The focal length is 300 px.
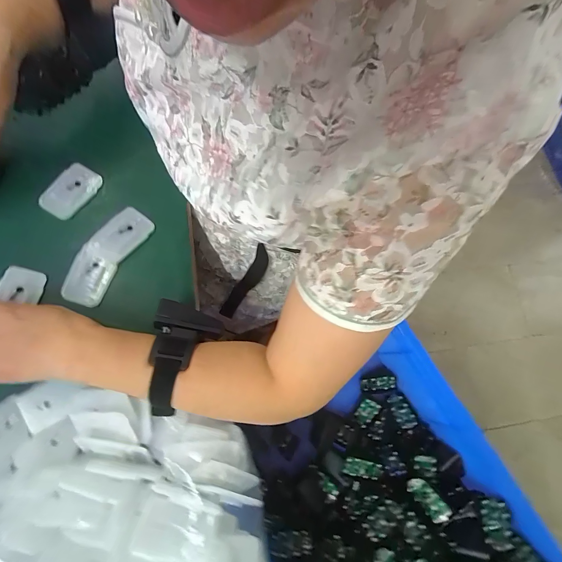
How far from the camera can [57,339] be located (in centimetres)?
24.6

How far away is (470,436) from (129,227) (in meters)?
0.585

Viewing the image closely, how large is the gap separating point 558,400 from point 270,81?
140.2cm

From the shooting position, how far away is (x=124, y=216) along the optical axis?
358 mm

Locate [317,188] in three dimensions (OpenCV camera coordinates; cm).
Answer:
(1.8, -4.7, 15.2)

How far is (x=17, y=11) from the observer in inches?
11.14

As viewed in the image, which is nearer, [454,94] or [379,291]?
[454,94]

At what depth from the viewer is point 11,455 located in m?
0.272

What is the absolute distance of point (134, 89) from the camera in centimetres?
25.2

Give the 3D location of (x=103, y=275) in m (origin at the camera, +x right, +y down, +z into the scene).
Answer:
(-0.206, -0.006, 0.340)

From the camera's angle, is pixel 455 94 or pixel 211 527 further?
pixel 211 527

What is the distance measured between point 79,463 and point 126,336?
0.141m

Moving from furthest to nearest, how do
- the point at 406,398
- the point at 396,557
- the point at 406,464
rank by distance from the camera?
the point at 406,398, the point at 406,464, the point at 396,557

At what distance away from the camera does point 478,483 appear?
496 mm

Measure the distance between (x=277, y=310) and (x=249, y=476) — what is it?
0.273 meters

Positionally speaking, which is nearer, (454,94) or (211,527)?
(454,94)

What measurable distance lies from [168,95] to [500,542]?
69.3 cm

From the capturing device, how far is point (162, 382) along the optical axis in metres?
0.263

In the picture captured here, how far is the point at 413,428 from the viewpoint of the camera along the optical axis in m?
0.546

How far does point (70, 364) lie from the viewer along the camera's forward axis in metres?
0.246

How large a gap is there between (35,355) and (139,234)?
16.7 cm

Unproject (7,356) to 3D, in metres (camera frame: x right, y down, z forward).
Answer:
(-0.240, 0.066, 0.253)

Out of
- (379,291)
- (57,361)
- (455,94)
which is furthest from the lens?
(57,361)
